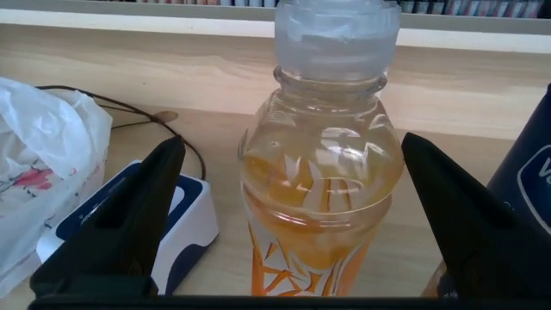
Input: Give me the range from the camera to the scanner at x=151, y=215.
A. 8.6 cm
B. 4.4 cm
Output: A
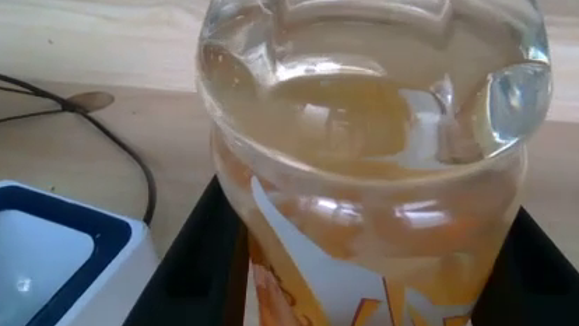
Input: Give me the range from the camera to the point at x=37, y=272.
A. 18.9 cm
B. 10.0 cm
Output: A
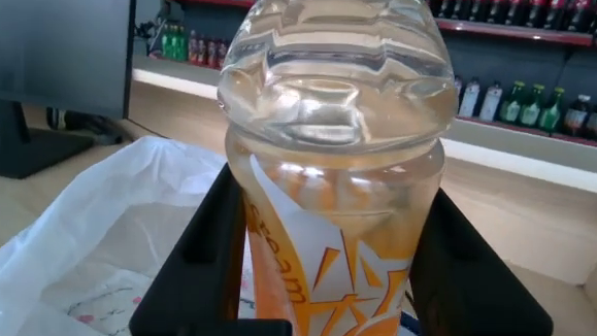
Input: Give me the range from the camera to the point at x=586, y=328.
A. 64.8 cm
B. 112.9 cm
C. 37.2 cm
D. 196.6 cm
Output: C
